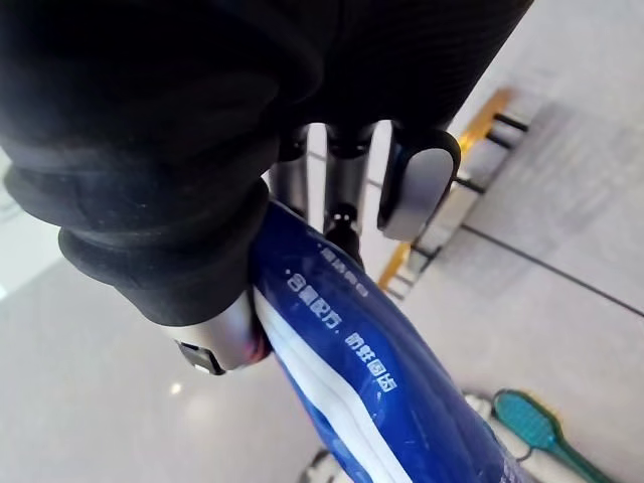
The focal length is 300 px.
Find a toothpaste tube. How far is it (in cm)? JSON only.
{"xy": [378, 418], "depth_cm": 9.0}
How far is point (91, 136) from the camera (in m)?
0.040
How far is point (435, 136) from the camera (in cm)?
8.8
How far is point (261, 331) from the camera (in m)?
0.099
